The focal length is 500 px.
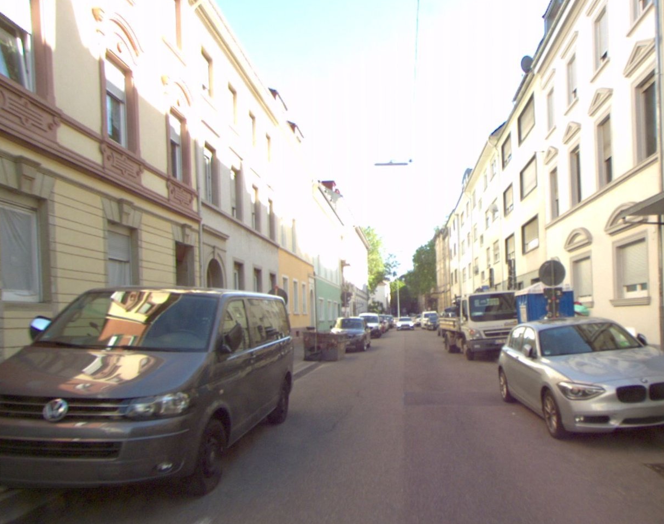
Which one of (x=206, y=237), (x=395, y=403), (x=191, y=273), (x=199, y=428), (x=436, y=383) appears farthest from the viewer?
(x=206, y=237)

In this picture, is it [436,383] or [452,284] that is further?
[452,284]

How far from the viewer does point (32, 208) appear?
29.7 ft

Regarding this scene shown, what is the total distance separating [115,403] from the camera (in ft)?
13.1

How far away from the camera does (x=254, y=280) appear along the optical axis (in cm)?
2010

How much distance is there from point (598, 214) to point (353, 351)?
12649 millimetres

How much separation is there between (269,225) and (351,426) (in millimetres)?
16469

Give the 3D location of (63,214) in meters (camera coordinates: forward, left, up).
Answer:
(9.56, 4.57, 0.75)

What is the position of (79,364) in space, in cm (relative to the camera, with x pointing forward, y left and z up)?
(462, 217, -92)

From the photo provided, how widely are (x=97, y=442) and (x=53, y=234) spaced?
6.30m

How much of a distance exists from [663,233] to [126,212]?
11.8 metres

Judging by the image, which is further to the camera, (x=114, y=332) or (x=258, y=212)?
(x=258, y=212)

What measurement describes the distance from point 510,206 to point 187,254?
1976 centimetres

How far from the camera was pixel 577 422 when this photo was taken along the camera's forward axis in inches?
196

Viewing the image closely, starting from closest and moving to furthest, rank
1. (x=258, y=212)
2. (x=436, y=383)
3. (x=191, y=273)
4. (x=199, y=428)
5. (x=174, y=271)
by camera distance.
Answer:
(x=199, y=428), (x=436, y=383), (x=174, y=271), (x=191, y=273), (x=258, y=212)

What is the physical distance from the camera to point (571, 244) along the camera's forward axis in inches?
672

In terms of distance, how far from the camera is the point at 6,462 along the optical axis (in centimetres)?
382

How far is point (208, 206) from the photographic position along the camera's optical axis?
52.8ft

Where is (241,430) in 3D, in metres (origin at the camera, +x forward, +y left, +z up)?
(5.42, 0.96, -1.85)

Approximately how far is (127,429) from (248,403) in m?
1.81

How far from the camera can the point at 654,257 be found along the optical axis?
1118 cm

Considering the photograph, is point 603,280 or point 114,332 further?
point 603,280

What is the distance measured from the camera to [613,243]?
1356 cm
